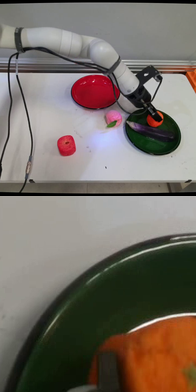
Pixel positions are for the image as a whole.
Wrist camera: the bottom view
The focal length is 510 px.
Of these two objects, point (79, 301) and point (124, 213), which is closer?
point (79, 301)

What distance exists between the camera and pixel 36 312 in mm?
258

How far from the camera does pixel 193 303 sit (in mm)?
276

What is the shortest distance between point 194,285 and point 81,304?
0.214 ft

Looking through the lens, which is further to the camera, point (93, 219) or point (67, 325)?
point (93, 219)

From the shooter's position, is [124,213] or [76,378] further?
[124,213]

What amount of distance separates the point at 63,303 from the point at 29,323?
0.97 inches

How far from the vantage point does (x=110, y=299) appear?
0.26 meters

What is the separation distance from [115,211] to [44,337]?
9.4 cm

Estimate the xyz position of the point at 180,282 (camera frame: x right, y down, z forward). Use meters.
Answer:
(0.044, -0.006, 0.270)

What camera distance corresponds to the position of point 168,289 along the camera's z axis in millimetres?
269

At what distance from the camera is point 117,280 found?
25.6 centimetres

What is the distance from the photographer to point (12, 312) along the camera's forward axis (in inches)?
10.04

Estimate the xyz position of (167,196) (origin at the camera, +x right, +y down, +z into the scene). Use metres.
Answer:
(0.042, -0.058, 0.304)

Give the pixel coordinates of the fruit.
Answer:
(183, 389)

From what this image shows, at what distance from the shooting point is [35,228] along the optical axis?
27.4 cm

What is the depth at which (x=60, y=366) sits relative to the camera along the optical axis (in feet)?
0.79

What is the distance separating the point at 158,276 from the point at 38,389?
0.281 feet
